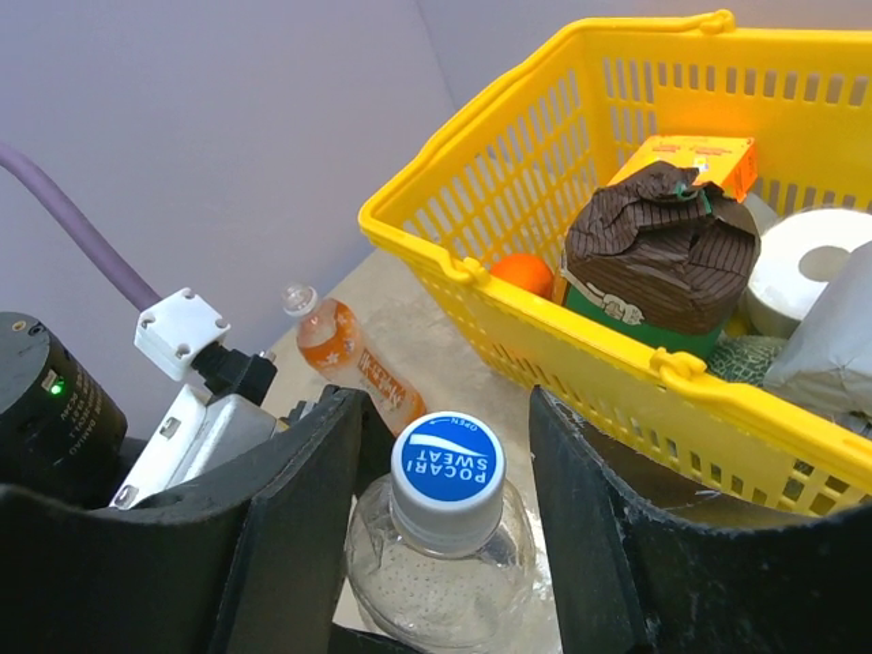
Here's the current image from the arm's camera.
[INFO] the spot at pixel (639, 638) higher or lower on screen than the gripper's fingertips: Lower.
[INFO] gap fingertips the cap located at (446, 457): 1.9 centimetres.
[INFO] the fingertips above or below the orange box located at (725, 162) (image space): Below.
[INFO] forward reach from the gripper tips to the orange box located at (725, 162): 32.7 centimetres.
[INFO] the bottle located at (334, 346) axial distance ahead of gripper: 21.1 centimetres.
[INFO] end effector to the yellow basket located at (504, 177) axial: 37.6 centimetres.
